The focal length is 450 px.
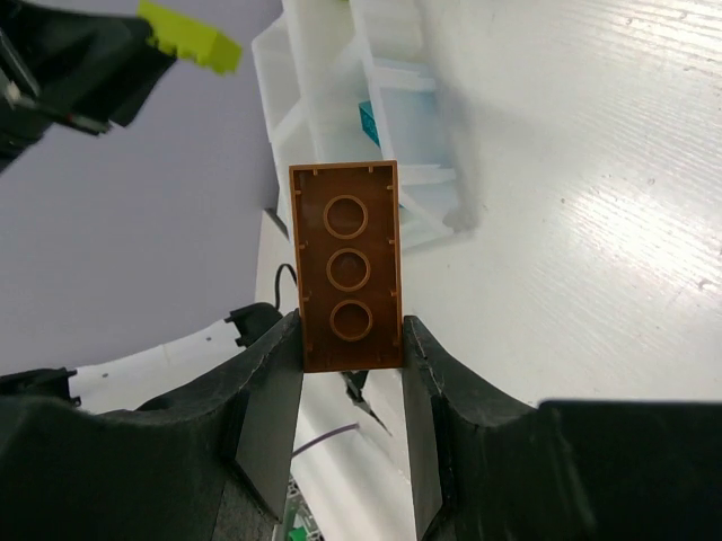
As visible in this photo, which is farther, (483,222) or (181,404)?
(483,222)

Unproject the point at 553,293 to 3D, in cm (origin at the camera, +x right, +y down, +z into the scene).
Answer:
(14.5, 2.0, 34.9)

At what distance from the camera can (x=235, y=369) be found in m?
0.096

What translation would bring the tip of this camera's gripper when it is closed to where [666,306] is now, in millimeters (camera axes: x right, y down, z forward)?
(195, 6, 132)

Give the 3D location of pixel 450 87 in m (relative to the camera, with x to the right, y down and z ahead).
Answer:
(0.075, -0.166, 0.406)

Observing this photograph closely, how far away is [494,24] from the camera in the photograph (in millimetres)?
356

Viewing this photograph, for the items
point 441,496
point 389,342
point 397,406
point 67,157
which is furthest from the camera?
point 67,157

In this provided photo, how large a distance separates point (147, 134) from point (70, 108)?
0.396 m

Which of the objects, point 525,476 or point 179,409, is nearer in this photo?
point 525,476

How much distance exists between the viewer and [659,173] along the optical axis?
273 mm

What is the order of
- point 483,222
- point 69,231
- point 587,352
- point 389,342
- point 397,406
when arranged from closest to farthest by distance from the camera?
1. point 389,342
2. point 587,352
3. point 483,222
4. point 397,406
5. point 69,231

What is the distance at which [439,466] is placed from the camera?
2.52 inches

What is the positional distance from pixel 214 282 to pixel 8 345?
345 mm

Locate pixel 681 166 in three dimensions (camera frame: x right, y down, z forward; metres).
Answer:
(0.187, -0.061, 0.262)

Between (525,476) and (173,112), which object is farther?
(173,112)

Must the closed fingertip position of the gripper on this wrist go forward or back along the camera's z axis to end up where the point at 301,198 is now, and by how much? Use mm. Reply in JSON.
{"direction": "back", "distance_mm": 25}

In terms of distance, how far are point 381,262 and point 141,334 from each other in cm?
86.7

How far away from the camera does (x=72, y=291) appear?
0.734 m

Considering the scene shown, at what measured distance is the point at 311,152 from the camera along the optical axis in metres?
0.575

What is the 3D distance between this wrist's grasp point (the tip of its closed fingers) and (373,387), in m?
0.481

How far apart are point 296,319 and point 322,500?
82.6 cm

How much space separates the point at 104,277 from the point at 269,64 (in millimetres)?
461

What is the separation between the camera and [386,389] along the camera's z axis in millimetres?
582

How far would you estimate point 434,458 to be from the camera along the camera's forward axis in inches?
2.65

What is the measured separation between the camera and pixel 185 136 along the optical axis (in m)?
0.693

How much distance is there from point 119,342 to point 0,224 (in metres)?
0.300

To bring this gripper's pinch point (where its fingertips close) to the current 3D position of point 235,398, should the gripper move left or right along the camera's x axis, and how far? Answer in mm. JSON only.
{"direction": "left", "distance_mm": 19}
